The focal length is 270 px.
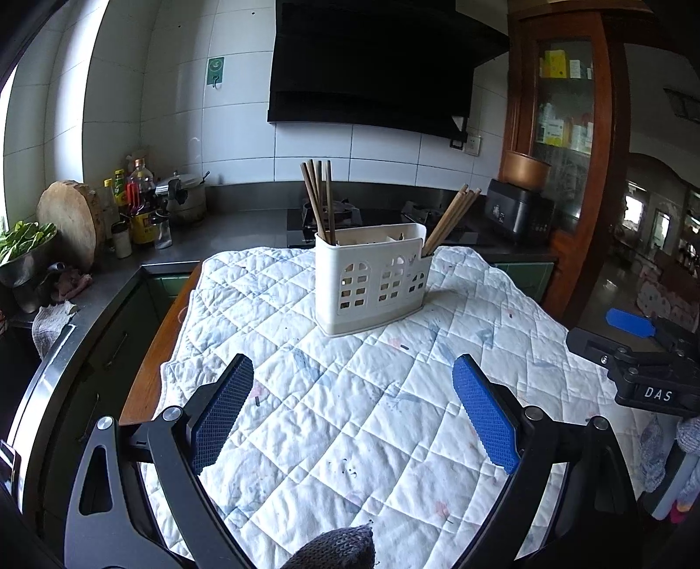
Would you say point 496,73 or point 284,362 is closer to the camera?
point 284,362

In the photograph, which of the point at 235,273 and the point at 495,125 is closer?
the point at 235,273

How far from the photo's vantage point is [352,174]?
3.806ft

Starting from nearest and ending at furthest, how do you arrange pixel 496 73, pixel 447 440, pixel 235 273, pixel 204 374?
pixel 447 440 < pixel 204 374 < pixel 235 273 < pixel 496 73

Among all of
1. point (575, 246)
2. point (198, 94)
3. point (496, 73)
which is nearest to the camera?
point (198, 94)

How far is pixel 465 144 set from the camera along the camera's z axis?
1.170m

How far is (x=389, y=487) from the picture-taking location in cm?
20.5

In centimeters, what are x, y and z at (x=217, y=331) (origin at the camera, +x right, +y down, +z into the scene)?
(-21.5, 7.7, 38.5)

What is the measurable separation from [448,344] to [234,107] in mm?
1167

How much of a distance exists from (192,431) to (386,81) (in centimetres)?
121.7

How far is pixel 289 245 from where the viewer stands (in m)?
0.754

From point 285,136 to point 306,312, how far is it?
89.7cm

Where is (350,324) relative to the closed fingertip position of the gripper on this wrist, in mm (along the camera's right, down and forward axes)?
(-4, 28, 278)

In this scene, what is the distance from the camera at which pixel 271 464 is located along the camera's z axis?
217mm

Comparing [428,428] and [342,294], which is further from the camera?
[342,294]

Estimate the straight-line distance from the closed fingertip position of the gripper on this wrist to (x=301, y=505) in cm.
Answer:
18.2

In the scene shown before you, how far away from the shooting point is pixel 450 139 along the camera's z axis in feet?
3.777

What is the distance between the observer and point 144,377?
286 millimetres

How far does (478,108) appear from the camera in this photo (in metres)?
1.085

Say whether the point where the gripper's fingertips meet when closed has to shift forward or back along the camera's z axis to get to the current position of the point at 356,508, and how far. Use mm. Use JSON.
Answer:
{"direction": "forward", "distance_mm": 53}

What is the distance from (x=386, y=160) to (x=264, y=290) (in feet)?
3.052

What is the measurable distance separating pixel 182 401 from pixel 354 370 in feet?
0.758

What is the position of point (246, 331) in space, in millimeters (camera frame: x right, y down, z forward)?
(-168, 76, 400)

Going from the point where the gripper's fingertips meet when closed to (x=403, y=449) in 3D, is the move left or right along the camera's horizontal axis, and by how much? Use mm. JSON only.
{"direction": "right", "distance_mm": 54}

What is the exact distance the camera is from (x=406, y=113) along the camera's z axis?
996 millimetres

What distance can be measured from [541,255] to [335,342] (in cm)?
100.3

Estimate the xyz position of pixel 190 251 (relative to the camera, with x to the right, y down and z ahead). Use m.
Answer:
(-0.482, -0.094, 0.695)
